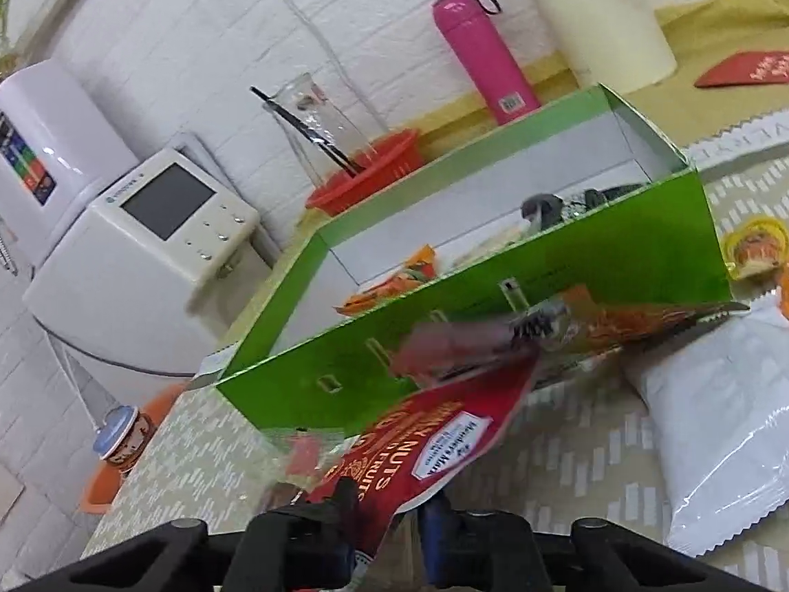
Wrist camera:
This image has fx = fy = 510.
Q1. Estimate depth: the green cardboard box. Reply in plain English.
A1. 26.9 centimetres from the camera.

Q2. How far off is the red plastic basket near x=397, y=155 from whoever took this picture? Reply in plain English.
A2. The depth is 58.9 centimetres.

